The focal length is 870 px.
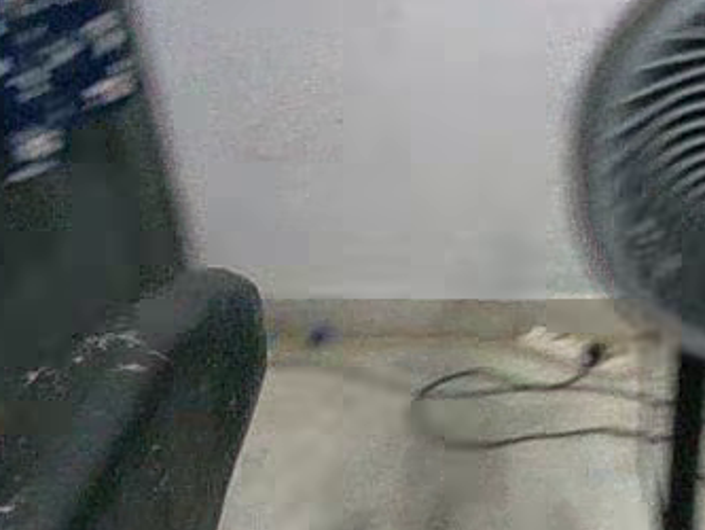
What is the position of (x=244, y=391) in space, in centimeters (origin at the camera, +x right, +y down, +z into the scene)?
(-1.2, 1.4, 9.9)

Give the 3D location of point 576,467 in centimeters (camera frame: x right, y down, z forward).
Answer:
(29.9, 27.1, 112.5)

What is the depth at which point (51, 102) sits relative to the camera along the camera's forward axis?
878 millimetres

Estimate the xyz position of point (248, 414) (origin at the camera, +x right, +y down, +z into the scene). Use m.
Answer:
(-0.012, 0.017, 0.103)

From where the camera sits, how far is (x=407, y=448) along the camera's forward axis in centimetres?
119.1

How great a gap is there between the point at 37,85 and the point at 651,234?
611 mm

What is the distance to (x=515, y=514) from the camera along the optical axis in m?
1.072

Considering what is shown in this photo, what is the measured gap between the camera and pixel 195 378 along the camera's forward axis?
8.1 centimetres

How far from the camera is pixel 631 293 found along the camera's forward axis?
50.5cm

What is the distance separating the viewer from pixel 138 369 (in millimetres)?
73

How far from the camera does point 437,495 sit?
1114mm

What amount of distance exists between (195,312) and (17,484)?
2.6 centimetres

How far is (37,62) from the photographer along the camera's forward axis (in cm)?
88.7

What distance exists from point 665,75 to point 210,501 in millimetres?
427

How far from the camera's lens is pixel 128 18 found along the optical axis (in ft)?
4.112
